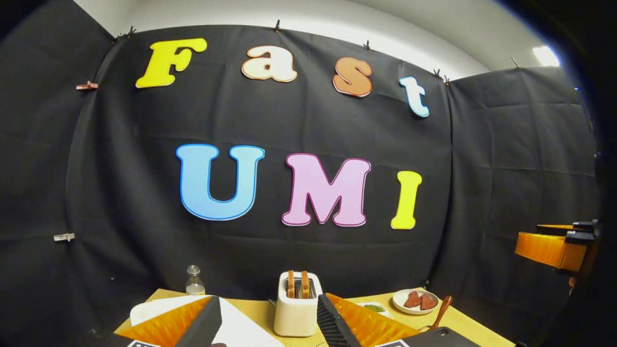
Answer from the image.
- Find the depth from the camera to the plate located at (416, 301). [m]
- It's roughly 0.646 m from the lens.
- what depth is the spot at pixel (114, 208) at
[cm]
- I'd say 58.7 cm.
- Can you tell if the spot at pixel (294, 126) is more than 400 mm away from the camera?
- yes
